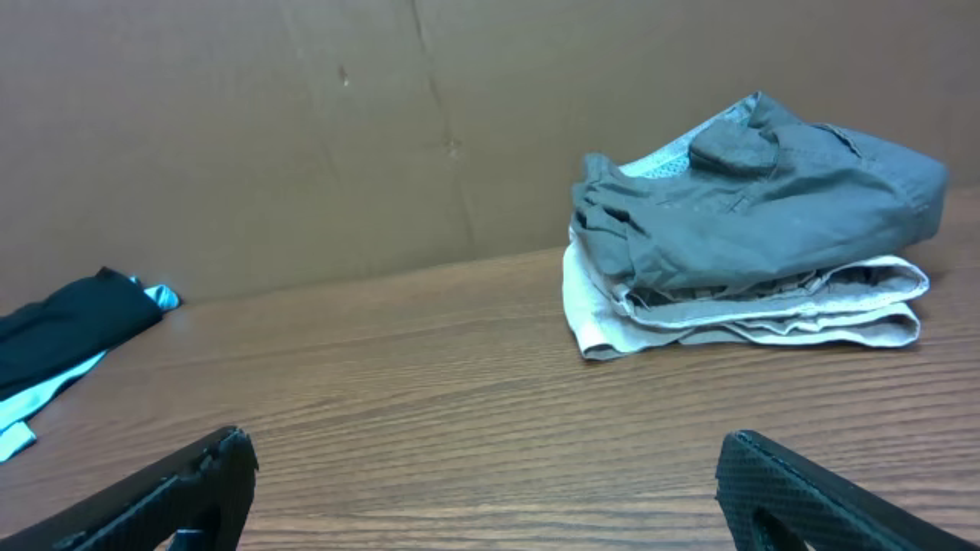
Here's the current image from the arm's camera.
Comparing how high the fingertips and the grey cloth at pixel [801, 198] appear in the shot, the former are lower.
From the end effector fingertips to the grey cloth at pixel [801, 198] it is 16 inches.
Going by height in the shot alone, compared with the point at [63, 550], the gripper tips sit higher.
